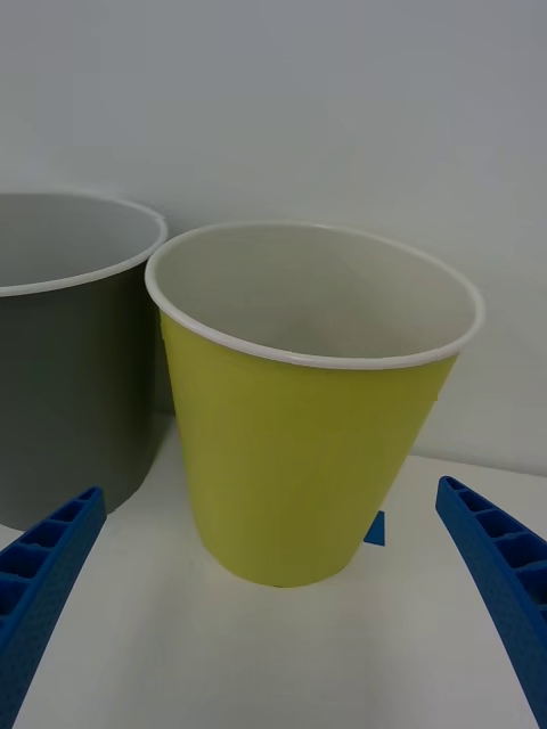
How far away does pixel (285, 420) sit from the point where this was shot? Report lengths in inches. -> 9.0
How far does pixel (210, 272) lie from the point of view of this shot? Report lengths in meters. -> 0.335
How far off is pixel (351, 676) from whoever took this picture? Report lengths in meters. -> 0.300
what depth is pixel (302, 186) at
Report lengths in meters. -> 0.359
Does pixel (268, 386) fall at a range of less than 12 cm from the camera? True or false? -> false
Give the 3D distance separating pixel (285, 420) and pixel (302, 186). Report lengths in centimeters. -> 21.7
